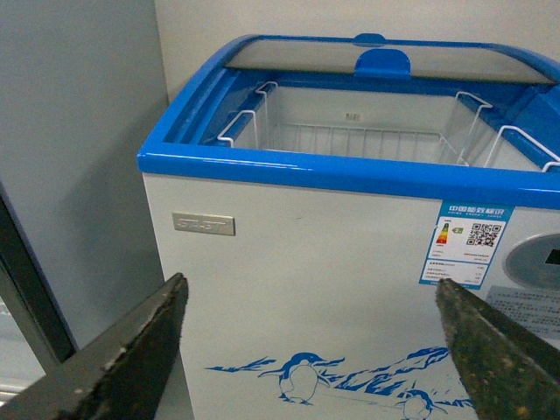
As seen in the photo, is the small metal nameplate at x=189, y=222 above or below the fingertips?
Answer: above
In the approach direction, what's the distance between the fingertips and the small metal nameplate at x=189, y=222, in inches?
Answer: 10.1 inches
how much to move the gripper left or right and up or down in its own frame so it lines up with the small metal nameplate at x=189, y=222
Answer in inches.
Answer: left 4.3 inches, then down 5.3 inches
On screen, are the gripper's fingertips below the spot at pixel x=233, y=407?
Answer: no
